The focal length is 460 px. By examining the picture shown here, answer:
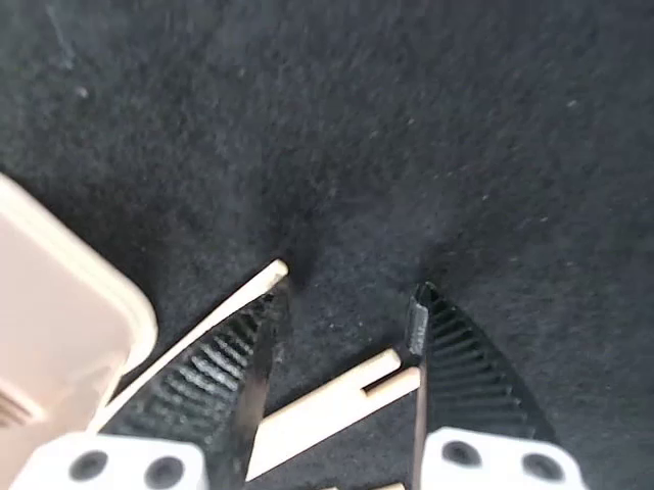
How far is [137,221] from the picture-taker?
0.131 meters

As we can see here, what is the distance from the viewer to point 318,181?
0.122 metres

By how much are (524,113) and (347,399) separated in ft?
0.323

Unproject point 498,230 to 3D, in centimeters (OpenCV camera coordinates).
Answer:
(4.8, -0.2, 12.6)

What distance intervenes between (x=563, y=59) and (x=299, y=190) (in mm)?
70

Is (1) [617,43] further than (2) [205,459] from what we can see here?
Yes

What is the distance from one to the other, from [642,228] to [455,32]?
2.81 inches

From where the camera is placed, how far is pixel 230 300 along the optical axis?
0.455 ft

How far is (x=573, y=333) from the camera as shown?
13.8cm

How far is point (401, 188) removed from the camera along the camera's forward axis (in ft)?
0.401

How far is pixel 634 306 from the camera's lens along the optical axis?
132 millimetres

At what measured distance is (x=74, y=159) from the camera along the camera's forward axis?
0.406 ft

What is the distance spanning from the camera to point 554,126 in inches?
4.47

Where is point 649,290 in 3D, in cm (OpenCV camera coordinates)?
(9.1, 1.4, 12.9)

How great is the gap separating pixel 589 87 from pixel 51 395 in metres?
0.171

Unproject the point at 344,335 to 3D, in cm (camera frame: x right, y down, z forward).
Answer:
(0.7, 3.0, 14.1)

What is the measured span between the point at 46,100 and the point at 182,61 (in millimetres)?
37

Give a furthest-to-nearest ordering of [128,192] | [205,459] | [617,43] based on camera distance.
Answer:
1. [128,192]
2. [617,43]
3. [205,459]

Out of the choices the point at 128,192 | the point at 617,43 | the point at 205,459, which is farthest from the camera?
the point at 128,192

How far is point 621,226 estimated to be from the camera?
12.3 cm

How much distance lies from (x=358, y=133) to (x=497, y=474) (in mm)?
79

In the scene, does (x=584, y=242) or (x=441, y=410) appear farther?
(x=584, y=242)
